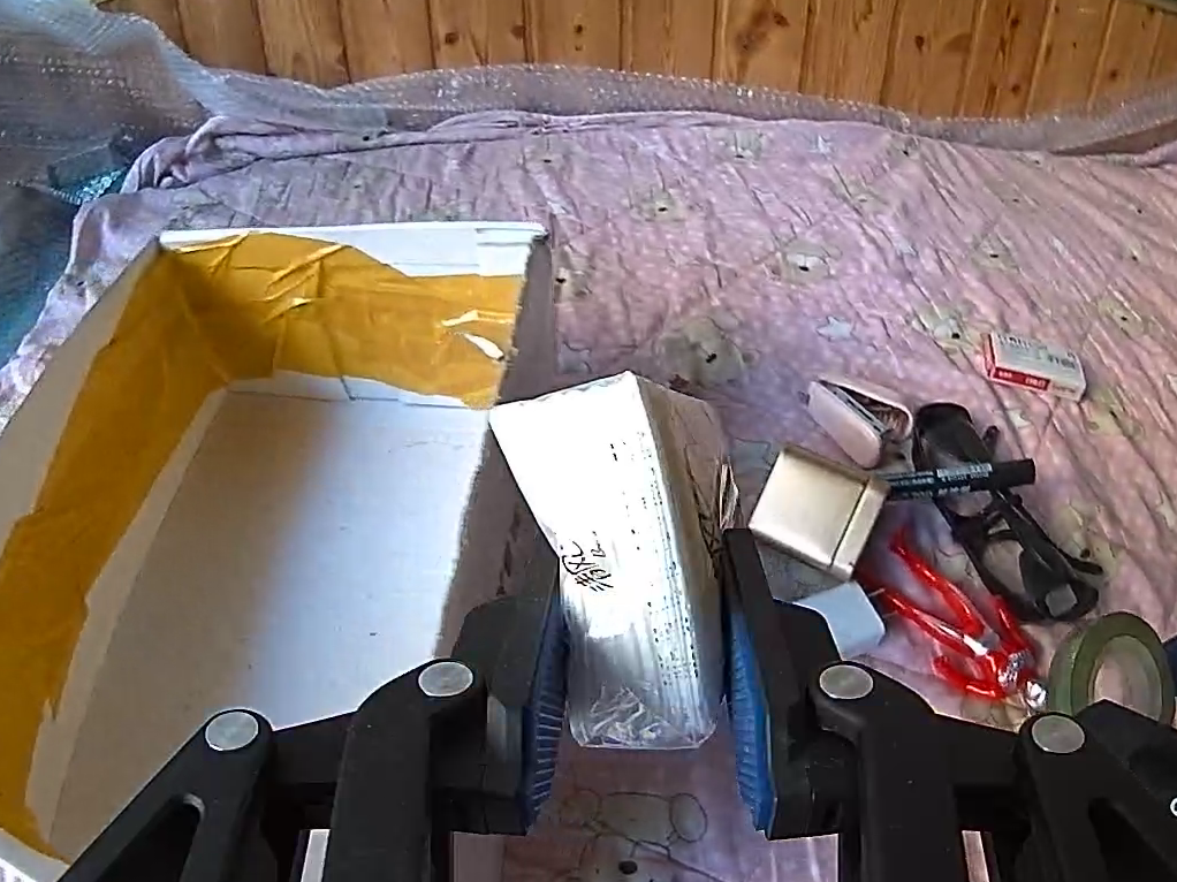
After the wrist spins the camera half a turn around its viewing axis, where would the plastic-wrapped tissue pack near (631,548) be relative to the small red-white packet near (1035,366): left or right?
right

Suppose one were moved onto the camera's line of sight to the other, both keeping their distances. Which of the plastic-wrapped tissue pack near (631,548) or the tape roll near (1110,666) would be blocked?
the tape roll

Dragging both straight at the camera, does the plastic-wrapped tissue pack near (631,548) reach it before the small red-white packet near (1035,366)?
yes

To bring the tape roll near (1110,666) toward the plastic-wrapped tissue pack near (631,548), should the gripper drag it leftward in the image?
yes

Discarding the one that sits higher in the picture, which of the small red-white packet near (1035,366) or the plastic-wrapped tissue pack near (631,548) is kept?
the plastic-wrapped tissue pack

